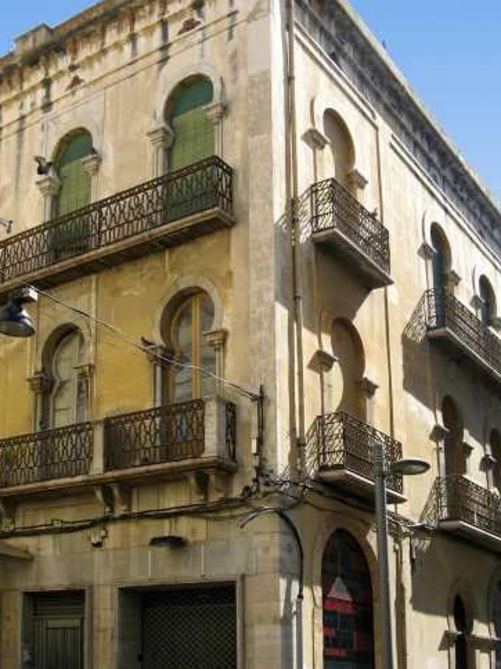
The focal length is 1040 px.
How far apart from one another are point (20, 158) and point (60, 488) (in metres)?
7.73

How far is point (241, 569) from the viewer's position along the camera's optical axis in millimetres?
15862

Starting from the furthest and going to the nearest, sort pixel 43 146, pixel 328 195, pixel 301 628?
pixel 43 146
pixel 328 195
pixel 301 628

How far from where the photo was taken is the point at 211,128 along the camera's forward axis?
18829mm

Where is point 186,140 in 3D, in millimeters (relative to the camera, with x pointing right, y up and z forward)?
(-1188, 3576, 19217)

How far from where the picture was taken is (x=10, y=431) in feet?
65.2

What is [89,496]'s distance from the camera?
17.9 m

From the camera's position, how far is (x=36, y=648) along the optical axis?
1846cm

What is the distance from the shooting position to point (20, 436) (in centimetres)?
1877

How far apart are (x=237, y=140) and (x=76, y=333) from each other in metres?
4.80

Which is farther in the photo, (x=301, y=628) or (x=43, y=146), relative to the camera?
(x=43, y=146)

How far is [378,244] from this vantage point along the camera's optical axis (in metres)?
19.6

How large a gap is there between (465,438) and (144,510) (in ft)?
30.5

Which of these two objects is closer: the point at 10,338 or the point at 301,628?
the point at 301,628

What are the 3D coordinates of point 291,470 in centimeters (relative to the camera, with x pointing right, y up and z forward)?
(64, -212, 1624)

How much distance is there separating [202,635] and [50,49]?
40.5 feet

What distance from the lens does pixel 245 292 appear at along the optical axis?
17072 millimetres

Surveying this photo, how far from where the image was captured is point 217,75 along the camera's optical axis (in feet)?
61.5

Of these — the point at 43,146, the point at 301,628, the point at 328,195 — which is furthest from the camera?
the point at 43,146

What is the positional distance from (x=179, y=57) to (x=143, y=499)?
27.1 ft

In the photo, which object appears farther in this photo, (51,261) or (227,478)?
(51,261)

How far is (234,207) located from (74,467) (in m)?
5.26

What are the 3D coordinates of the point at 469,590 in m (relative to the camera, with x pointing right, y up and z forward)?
(4.68, -5.47, 22.11)
